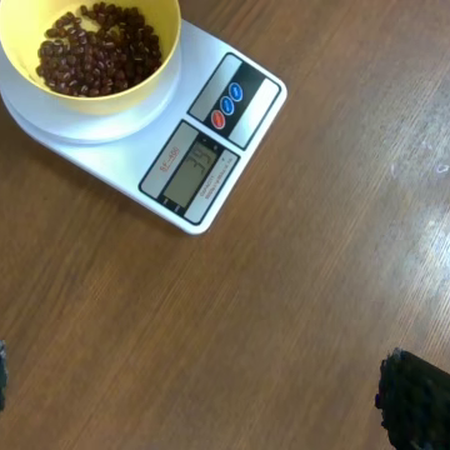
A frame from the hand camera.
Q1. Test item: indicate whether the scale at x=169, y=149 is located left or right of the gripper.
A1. It's left for the scale at x=169, y=149.

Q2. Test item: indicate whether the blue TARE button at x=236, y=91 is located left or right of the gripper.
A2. It's right for the blue TARE button at x=236, y=91.

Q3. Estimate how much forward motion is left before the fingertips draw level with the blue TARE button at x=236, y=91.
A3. 27.8 cm.

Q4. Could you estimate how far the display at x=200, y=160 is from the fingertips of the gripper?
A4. Looks like 24.2 cm.

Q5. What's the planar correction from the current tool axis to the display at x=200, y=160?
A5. The gripper should go 0.1 cm to the right and 2.3 cm down.

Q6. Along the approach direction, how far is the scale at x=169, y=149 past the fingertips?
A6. About 24.1 cm along the axis.

